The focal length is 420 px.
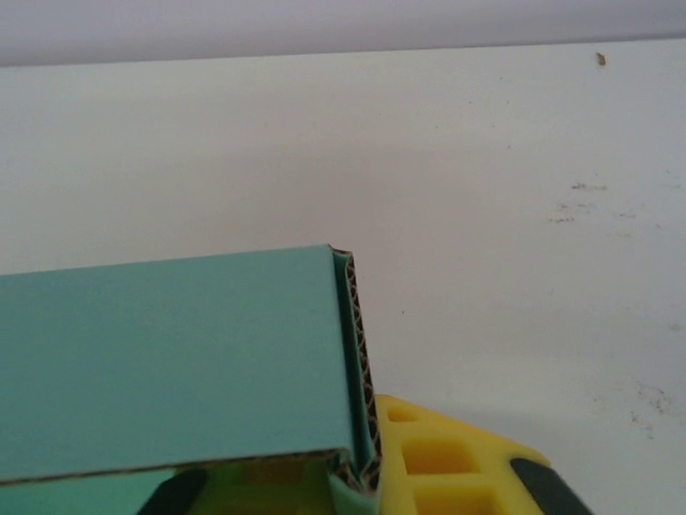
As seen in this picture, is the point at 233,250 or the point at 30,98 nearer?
the point at 233,250

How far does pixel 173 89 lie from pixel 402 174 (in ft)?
0.730

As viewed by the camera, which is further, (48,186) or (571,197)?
(48,186)

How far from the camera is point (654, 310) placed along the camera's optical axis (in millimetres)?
231

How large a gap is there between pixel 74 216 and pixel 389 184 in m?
0.242

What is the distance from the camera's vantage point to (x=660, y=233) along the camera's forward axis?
0.250 m

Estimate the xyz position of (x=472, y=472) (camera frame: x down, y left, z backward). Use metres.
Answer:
(0.034, -0.020, -0.066)

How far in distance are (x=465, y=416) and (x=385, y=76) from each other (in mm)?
263

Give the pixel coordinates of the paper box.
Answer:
(172, 354)

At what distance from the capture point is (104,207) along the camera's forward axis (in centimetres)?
32.0

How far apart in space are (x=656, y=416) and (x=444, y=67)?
277 millimetres

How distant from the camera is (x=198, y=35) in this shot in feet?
1.188

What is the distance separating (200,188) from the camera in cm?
31.6

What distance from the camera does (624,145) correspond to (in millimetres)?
281

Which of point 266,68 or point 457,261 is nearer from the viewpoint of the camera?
point 457,261

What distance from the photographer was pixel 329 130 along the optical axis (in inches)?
12.75

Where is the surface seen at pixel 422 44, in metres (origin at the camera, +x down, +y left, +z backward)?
(-0.184, -0.067, -0.361)

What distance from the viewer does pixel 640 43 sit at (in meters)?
0.318
